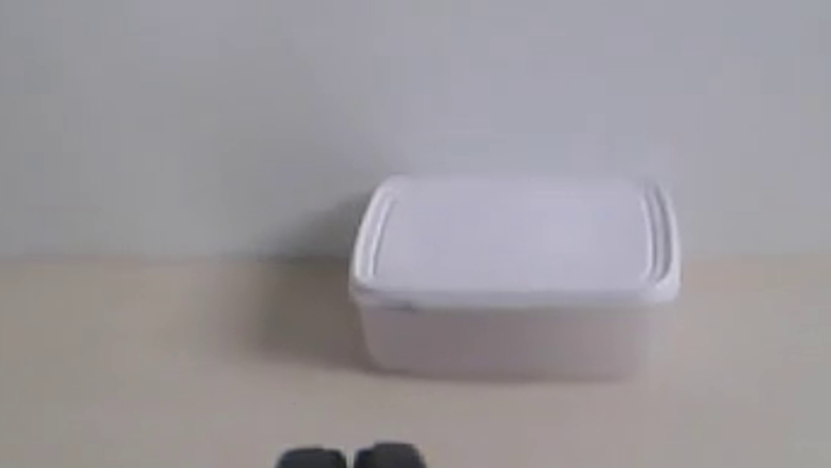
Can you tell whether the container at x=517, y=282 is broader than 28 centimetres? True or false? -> false
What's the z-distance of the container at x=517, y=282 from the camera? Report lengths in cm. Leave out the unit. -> 67.7
